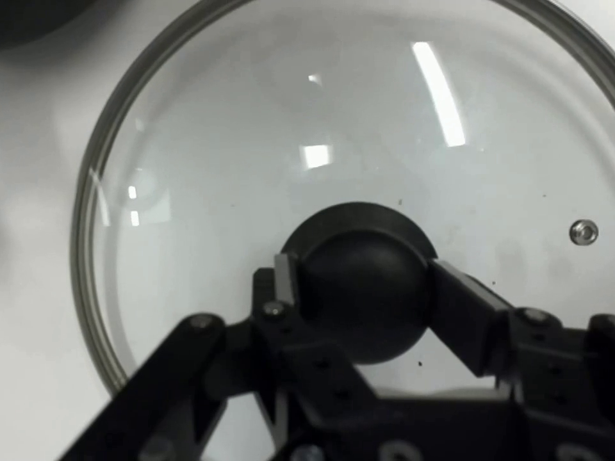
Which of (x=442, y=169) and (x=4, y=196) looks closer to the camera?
(x=442, y=169)

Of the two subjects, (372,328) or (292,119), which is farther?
(292,119)

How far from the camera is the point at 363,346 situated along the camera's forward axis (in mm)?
153

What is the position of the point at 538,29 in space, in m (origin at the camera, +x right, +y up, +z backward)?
(0.092, 0.081, -0.197)

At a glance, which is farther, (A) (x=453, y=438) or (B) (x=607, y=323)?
(B) (x=607, y=323)

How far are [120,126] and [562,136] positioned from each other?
193 mm

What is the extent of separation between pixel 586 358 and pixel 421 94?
124mm

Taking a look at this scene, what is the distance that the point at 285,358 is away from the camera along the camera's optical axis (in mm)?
100

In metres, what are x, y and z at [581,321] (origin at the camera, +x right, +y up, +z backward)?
(0.114, -0.038, -0.206)

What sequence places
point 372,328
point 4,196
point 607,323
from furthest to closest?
1. point 4,196
2. point 372,328
3. point 607,323

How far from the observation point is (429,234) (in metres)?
0.210

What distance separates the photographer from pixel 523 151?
20.2 cm

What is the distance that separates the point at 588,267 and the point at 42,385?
0.267 metres

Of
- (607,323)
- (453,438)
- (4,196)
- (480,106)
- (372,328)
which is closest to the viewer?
(453,438)

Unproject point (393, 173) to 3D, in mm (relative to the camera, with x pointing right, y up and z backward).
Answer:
(37, 25, -207)

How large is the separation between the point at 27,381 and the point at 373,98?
227 mm

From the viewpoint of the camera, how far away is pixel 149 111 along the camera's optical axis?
21.5 cm

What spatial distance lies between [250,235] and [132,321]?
0.073m

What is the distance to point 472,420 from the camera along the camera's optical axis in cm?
9.4

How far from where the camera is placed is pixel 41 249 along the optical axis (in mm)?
234

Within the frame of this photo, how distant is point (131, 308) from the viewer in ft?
0.734

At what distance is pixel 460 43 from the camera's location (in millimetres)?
201

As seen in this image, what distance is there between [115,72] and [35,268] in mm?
109
